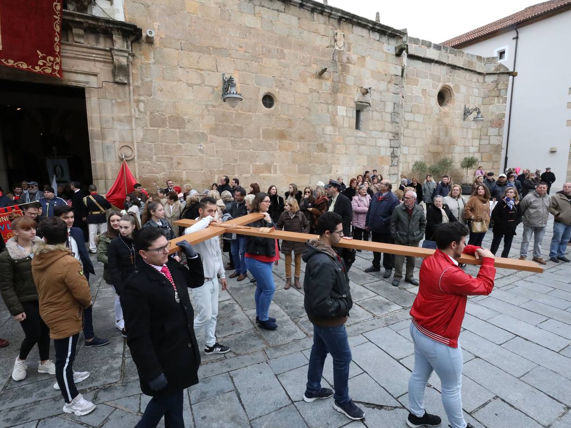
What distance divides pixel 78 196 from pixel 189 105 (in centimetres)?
373

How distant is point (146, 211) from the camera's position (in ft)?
13.1

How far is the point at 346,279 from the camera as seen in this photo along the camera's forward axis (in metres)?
2.62

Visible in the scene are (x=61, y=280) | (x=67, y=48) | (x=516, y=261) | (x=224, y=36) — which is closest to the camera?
(x=516, y=261)

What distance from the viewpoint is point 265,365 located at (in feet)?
11.3

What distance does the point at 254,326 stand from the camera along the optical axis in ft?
14.0

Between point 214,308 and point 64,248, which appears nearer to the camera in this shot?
point 64,248

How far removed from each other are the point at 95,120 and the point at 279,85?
17.7 ft

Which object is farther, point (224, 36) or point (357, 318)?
point (224, 36)

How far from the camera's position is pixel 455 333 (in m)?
2.20

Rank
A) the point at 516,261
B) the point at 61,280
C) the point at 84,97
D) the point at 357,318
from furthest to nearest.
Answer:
the point at 84,97 → the point at 357,318 → the point at 61,280 → the point at 516,261

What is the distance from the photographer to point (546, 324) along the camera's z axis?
13.8ft

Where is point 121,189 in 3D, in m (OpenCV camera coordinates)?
(-4.16, -0.61, 7.95)

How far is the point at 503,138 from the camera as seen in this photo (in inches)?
735

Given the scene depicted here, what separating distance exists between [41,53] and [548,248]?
13.3 meters

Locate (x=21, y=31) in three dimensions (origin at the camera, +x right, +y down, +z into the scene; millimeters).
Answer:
(-5540, -3845, 6651)

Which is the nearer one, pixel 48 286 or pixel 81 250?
pixel 48 286

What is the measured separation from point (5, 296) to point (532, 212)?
914 cm

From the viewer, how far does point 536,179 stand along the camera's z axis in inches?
492

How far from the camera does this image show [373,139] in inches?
475

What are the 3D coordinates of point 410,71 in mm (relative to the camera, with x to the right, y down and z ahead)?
(5500, -6230, 13170)

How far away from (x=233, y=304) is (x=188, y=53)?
23.8ft

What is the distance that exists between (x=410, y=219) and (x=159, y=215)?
14.1ft
